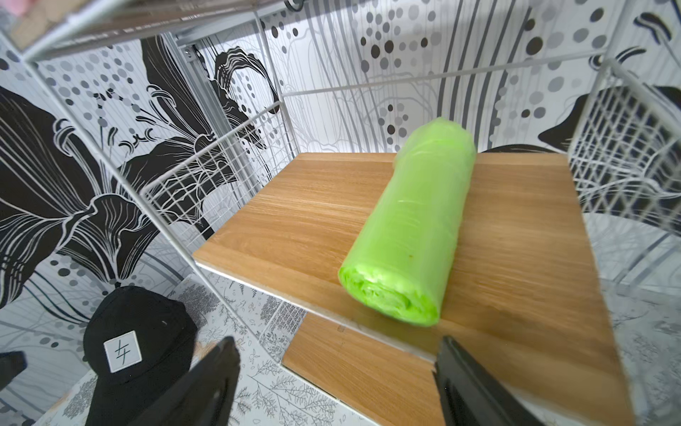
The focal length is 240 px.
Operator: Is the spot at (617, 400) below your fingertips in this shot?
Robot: Yes.
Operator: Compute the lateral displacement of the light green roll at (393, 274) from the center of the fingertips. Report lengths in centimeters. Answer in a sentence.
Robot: Taken left-right from the claw, the light green roll at (393, 274) is located 2.5 centimeters to the right.
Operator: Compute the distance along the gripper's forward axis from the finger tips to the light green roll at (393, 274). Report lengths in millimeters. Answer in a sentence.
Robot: Depth-wise, along the approach, the light green roll at (393, 274) lies in front of the fingers by 23 millimeters.
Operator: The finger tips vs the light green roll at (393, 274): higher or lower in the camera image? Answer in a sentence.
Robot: The finger tips are lower in the camera image.
